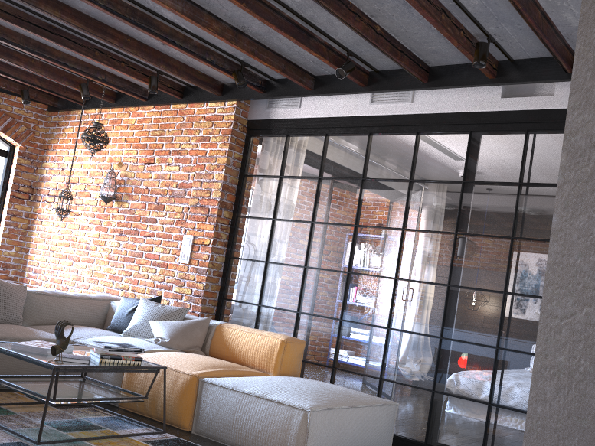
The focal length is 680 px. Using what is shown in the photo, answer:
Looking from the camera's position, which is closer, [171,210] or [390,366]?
[390,366]

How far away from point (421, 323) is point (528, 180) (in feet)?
4.09

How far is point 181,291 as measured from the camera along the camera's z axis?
6108 millimetres

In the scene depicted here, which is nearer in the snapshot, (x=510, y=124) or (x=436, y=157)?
(x=510, y=124)

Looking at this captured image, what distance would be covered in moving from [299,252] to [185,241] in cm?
116

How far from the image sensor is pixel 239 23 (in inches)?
186

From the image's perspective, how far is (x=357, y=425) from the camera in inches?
160

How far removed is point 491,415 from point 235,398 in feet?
5.61

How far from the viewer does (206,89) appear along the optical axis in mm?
6051

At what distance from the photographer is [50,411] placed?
13.7 feet

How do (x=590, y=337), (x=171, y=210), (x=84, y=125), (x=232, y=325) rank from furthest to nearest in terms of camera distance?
(x=84, y=125), (x=171, y=210), (x=232, y=325), (x=590, y=337)

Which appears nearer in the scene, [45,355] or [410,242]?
[45,355]

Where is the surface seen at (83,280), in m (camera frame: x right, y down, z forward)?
(-2.18, 0.59, 7.00)

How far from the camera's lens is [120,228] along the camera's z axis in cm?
679

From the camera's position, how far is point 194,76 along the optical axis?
5901 millimetres

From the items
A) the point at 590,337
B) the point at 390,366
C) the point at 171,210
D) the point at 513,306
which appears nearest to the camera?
the point at 590,337

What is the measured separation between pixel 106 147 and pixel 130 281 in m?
1.35

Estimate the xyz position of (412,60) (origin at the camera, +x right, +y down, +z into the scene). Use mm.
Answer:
(794, -1119, 4702)

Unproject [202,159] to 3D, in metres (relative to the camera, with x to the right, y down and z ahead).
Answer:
(-0.86, -0.58, 6.25)

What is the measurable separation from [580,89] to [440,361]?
427cm

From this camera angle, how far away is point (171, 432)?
4163mm

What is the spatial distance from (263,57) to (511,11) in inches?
74.2

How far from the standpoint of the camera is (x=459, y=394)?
15.0 feet
